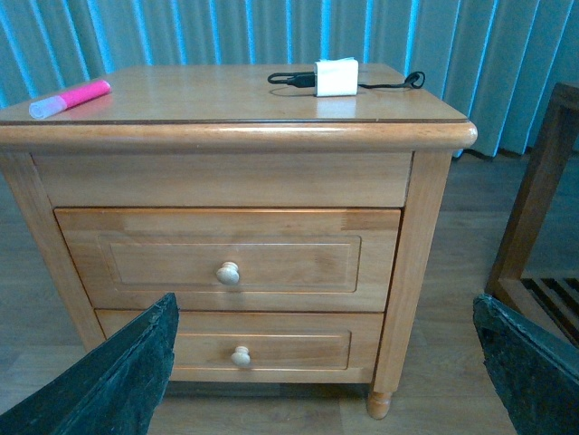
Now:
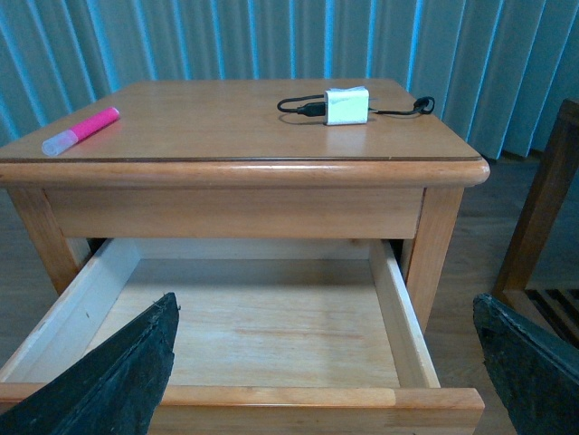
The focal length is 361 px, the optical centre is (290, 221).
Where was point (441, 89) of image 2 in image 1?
[438, 82]
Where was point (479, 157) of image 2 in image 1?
[466, 120]
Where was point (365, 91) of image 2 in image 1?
[355, 62]
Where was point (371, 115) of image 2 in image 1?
[361, 89]
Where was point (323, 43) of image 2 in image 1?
[320, 40]
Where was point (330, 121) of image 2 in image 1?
[320, 93]
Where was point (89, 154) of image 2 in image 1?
[77, 118]
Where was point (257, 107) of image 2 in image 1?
[249, 84]
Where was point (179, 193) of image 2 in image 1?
[167, 157]
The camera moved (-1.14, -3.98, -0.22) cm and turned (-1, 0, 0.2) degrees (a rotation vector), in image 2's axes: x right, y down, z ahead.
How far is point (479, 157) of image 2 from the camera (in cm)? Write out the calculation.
Match in image 1: (466, 120)
Lens distortion: small
With the camera's turn undone = (466, 120) rotated by (1, 0, -0.2) degrees = (467, 113)
Shift in y = 113 − 157 = -44 px
Pixels from centre = 113 − 221 = -108 px
Depth = (focal length × move down − pixels from centre × move ahead) ÷ shift = (361 × (-3.98) − (-108) × (-0.22)) ÷ (-44) = (-1436.78 − 23.76) ÷ (-44) = -1460.54 ÷ (-44) = 33.2 cm
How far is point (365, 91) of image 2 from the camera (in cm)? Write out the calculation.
Match in image 1: (355, 62)
Lens distortion: small
With the camera's turn undone = (355, 62) rotated by (1, 0, -0.2) degrees = (355, 54)
Shift in y = 54 − 91 = -37 px
Pixels from centre = 54 − 221 = -167 px
Depth = (focal length × move down − pixels from centre × move ahead) ÷ shift = (361 × (-3.98) − (-167) × (-0.22)) ÷ (-37) = (-1436.78 − 36.74) ÷ (-37) = -1473.52 ÷ (-37) = 39.8 cm
